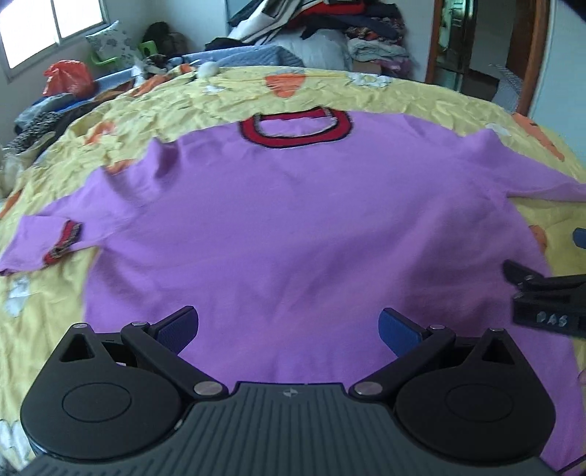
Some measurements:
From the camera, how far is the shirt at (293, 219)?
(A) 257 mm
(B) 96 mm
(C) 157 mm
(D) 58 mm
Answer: (A) 257 mm
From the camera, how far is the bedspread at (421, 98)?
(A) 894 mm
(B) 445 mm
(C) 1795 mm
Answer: (B) 445 mm
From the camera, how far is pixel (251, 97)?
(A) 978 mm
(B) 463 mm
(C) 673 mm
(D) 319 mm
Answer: (B) 463 mm
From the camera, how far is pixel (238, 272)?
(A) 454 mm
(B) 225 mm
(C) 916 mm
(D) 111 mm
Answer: (B) 225 mm
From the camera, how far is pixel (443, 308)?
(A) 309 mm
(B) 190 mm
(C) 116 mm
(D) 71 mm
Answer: (B) 190 mm
